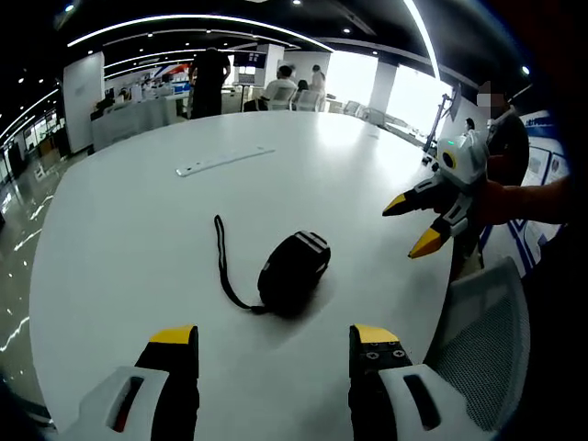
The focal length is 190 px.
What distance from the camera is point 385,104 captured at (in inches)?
134.05

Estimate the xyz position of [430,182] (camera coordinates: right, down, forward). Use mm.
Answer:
(244, -83, 245)

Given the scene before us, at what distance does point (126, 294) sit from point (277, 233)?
0.830ft

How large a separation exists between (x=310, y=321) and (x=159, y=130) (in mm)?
961

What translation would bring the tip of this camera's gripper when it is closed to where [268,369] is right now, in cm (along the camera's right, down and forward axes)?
(-1.8, 8.7, 5.4)

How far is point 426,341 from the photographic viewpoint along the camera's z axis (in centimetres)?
19.1

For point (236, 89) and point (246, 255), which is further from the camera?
point (236, 89)

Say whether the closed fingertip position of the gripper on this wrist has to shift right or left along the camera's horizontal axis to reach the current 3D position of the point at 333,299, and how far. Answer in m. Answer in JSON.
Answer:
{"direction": "right", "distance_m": 0.062}

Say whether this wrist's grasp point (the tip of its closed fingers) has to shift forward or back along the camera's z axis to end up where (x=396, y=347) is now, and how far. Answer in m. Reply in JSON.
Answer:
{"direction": "back", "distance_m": 0.044}

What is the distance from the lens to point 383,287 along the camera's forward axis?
0.840 ft

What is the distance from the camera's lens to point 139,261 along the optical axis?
23.6 cm

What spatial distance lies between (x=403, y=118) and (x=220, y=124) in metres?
4.520

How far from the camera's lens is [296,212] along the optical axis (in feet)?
1.153

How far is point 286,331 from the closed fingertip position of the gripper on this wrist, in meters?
0.104

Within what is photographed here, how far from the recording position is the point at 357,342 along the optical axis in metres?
0.085

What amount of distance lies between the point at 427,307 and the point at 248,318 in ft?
0.904

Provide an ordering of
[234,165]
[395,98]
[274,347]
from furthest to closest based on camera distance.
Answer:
1. [395,98]
2. [234,165]
3. [274,347]

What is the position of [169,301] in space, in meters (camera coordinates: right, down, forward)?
(-0.143, 0.088, 0.206)

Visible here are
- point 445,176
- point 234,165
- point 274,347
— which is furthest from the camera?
point 234,165

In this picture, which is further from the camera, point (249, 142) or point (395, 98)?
point (395, 98)

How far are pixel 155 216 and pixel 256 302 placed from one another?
248 mm

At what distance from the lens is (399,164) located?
2.138ft

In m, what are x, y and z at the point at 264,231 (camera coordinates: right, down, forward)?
(-0.030, -0.001, 0.308)

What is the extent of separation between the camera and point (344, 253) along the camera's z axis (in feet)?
0.972

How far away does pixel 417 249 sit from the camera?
0.207m

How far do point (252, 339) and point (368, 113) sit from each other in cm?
407.5

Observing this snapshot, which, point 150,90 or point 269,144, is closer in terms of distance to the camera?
point 269,144
